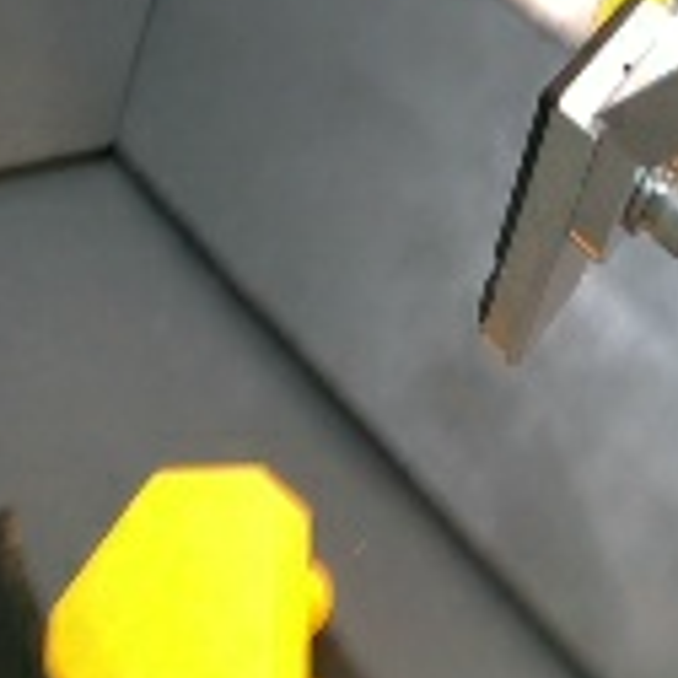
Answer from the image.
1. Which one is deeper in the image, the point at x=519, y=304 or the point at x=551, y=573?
point at x=551, y=573
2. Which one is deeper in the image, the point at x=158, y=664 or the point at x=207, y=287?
point at x=207, y=287
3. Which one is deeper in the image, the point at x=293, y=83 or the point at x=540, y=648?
point at x=293, y=83
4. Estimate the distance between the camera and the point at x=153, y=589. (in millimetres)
210
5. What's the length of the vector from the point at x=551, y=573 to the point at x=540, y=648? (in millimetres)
25
